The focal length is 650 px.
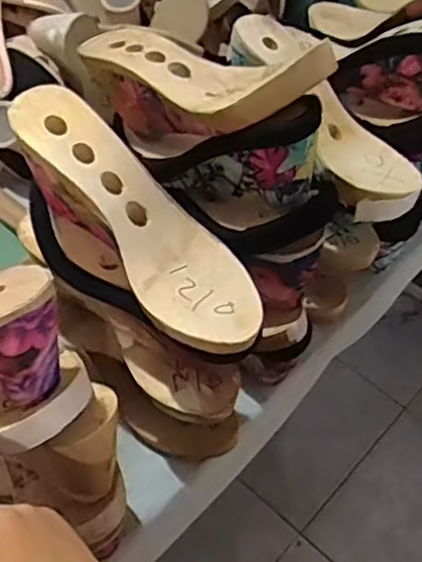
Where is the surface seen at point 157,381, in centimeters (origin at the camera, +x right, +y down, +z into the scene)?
(-4.6, 8.7, 56.6)

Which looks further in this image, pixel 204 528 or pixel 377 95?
pixel 204 528

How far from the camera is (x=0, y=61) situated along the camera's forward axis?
2.720ft

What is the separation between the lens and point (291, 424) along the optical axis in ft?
4.930

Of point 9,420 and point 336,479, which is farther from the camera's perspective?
point 336,479

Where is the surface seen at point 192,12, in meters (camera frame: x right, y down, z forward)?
(-0.028, -0.421, 1.017)

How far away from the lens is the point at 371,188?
1.882 feet

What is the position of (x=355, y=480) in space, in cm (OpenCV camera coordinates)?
(31.2, 43.3, 138.6)

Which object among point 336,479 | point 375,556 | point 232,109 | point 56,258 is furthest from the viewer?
point 336,479

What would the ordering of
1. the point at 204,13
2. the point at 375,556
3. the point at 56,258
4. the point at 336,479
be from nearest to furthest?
1. the point at 56,258
2. the point at 204,13
3. the point at 375,556
4. the point at 336,479

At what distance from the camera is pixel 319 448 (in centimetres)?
146.7

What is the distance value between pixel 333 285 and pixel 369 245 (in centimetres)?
9.5

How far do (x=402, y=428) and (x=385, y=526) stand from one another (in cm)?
20.9

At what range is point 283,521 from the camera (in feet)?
4.289

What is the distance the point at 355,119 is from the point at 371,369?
100.5 centimetres

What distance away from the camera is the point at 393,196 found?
0.567 meters

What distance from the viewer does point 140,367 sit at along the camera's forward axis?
571mm

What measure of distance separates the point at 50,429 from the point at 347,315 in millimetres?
434

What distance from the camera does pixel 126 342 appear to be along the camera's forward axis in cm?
57.7

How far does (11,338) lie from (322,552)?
1086 millimetres

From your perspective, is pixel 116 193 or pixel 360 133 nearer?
pixel 116 193

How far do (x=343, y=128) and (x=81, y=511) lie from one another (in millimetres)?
415

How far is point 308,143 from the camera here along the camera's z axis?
49.5 centimetres
